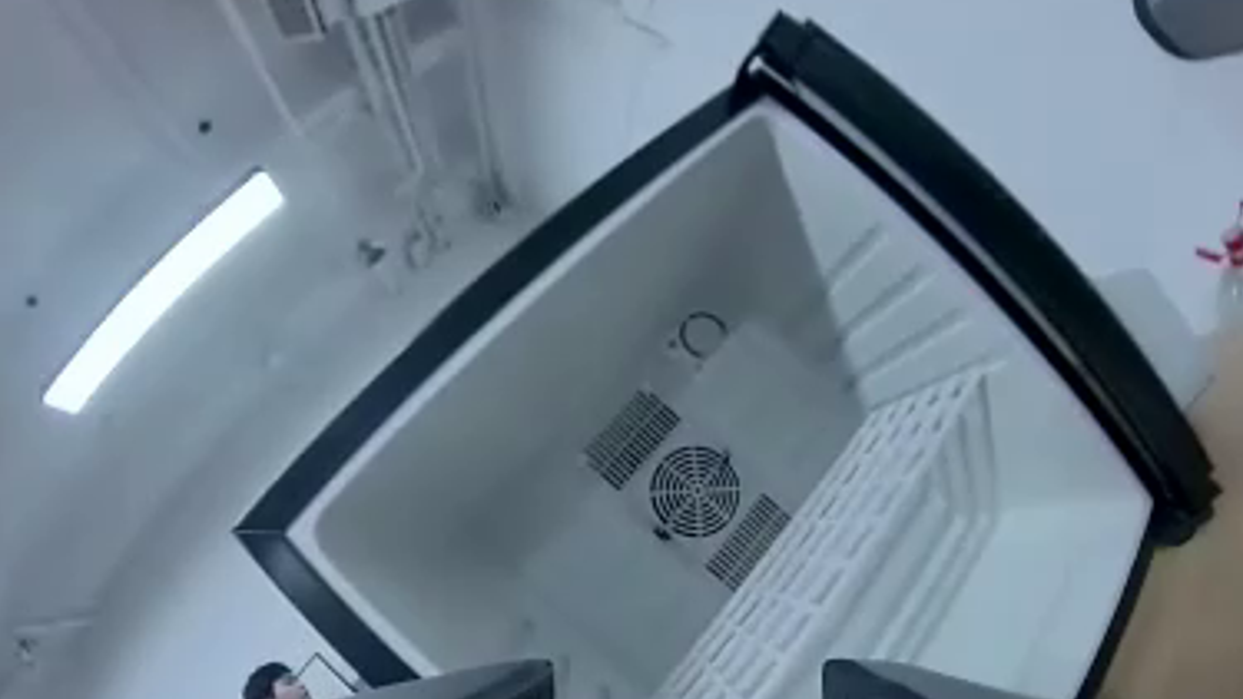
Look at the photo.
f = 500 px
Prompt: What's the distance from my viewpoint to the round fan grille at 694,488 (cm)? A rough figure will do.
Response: 45 cm, roughly.

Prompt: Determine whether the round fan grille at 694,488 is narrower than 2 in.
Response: No.

